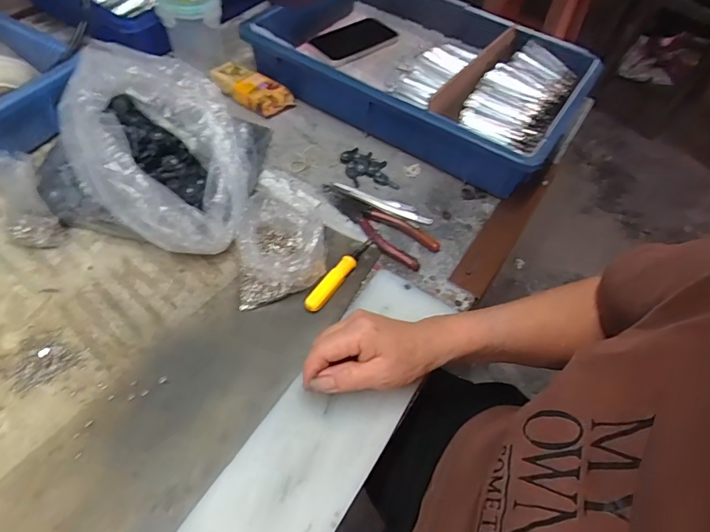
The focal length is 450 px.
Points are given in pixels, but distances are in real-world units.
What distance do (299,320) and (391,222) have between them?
15.7cm

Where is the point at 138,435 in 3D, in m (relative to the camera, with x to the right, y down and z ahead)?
(-0.175, 0.138, 0.364)

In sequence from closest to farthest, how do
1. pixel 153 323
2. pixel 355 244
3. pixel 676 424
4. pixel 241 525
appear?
pixel 676 424 → pixel 241 525 → pixel 153 323 → pixel 355 244

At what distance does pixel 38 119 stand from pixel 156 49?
20.2 centimetres

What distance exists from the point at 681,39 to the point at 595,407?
64.61 inches

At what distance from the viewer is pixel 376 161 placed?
56.9cm

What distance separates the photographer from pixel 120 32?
59.3 centimetres

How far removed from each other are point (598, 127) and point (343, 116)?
116.3cm

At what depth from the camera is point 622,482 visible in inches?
9.30

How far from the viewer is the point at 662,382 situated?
241 millimetres

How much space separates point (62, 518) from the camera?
324mm

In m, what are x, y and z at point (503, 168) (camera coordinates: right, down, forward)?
(0.160, -0.106, 0.485)

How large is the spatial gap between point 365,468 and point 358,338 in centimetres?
10.4

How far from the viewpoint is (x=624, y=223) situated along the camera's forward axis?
1283 millimetres

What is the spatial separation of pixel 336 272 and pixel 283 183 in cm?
15.3

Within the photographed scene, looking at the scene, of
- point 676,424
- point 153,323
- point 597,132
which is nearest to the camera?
point 676,424

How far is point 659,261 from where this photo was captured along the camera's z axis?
1.044 feet

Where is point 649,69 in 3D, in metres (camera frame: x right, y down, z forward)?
(0.988, -0.660, 1.510)

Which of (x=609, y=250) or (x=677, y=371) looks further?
(x=609, y=250)

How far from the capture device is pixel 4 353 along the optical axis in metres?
0.390

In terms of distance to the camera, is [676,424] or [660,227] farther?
[660,227]

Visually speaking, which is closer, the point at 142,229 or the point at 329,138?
the point at 142,229

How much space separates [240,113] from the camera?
0.612 m
